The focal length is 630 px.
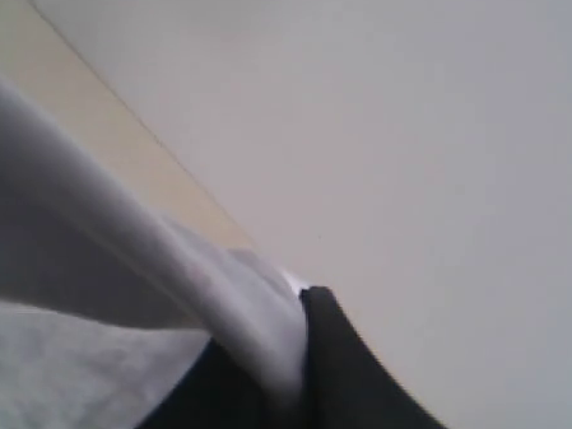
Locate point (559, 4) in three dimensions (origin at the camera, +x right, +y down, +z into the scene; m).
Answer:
(0.183, -0.140, 0.414)

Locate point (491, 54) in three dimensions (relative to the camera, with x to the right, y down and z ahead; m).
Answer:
(0.150, -0.117, 0.453)

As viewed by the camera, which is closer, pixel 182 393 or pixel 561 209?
pixel 182 393

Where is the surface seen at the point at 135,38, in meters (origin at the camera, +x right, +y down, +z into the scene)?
(-0.147, -0.172, 0.603)

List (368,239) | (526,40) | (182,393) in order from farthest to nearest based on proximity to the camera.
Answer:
(368,239), (526,40), (182,393)

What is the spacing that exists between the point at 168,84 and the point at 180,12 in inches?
3.23

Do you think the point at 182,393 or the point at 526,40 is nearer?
the point at 182,393

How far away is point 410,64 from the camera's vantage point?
1.601 feet

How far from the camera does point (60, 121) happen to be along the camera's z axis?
621 mm

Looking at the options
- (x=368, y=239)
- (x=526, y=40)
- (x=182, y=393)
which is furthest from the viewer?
(x=368, y=239)

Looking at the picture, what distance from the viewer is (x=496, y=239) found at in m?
0.542

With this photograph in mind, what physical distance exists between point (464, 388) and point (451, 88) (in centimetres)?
33.5

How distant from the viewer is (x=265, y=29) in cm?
53.0

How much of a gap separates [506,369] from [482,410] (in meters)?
0.074

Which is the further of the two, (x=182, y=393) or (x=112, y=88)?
(x=112, y=88)

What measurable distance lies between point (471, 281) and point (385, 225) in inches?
3.57

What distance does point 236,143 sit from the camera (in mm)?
620

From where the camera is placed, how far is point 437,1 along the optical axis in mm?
449

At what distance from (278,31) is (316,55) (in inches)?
1.55

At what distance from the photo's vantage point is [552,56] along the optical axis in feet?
1.427

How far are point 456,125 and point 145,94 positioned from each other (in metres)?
0.320

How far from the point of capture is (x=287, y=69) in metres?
0.541

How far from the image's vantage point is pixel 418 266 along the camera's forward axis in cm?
59.8
